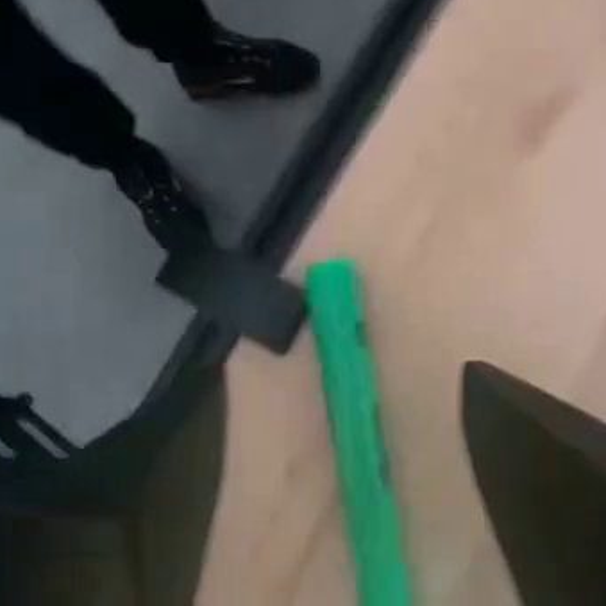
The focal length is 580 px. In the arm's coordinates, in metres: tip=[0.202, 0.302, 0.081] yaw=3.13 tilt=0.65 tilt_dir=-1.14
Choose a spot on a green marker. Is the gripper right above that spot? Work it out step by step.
Green marker: at (356, 429)
Spot straight below the gripper: (408, 400)
Gap right in the picture ~ -0.015 m
Gap up in the picture ~ -0.009 m
Picture right, in the arm's axes = (cos(yaw), sin(yaw)) = (cos(3.13), sin(3.13)) = (-1.000, 0.012)
Picture up, in the arm's axes = (-sin(yaw), cos(yaw)) = (-0.012, -1.000)
Move = gap right * picture right + gap up * picture up = -0.015 * (-1.000, 0.012) + (-0.009) * (-0.012, -1.000) = (0.015, 0.009) m
New position = tip + move = (0.202, 0.302) + (0.015, 0.009) = (0.217, 0.311) m
Length of the move = sqrt(0.015**2 + 0.009**2) = 0.017 m
Lined up (within 0.02 m)? 0.017 < 0.02, so yes
